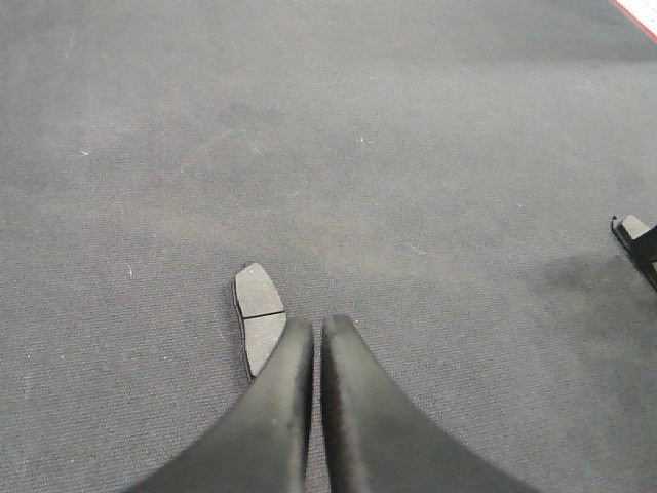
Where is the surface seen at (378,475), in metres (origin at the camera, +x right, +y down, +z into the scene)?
(0.007, 0.030, 0.060)

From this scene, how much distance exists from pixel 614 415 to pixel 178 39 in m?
0.591

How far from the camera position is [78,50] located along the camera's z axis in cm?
56.9

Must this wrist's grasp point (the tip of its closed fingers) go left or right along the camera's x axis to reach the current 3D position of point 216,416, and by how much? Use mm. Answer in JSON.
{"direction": "left", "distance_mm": 68}

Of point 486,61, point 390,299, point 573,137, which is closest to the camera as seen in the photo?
point 390,299

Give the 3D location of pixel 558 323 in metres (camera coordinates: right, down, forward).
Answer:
(0.212, 0.087, 0.447)

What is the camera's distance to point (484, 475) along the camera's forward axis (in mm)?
61

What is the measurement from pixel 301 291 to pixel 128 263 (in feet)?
0.459

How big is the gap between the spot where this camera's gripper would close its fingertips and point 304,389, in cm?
3.3

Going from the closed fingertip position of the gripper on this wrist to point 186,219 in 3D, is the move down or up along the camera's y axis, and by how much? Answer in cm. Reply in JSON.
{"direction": "up", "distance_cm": 3.4}

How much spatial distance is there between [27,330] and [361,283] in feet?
0.836

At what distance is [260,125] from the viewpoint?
1.780 ft

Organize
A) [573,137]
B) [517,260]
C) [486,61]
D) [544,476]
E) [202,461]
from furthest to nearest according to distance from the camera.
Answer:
[486,61]
[573,137]
[517,260]
[544,476]
[202,461]

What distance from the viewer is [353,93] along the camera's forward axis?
0.613 meters

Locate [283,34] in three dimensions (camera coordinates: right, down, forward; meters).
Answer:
(-0.044, -0.250, 0.670)

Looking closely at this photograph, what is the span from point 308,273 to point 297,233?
4.4 centimetres

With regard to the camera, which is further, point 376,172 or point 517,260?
point 376,172

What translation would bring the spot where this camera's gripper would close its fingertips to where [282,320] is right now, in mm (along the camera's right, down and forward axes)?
(-26, 43, 264)

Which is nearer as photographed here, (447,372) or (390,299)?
(447,372)

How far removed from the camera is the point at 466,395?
0.388m

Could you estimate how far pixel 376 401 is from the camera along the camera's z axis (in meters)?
0.081

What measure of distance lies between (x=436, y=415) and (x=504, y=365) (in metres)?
0.078

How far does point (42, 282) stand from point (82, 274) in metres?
0.028

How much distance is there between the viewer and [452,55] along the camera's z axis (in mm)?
716

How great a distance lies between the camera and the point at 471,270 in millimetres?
467

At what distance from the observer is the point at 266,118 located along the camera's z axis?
1.813 feet

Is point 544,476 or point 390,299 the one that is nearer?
point 544,476
